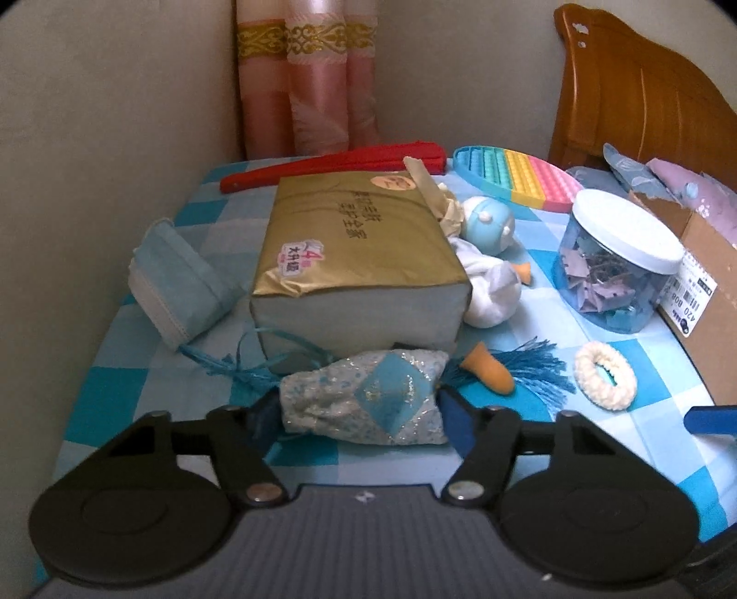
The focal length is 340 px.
Give the depth of the spot at [387, 541] relative to the camera.
5 centimeters.
The spot at [319, 503] or the spot at [220, 420], which one's closer?
The spot at [319, 503].
Of the spot at [254, 49] and the spot at [382, 419], which is a longer way from the camera?
The spot at [254, 49].
How much extra distance from the camera does the spot at [382, 194] have compared with the sequined sachet at [369, 399]?
6 centimeters.
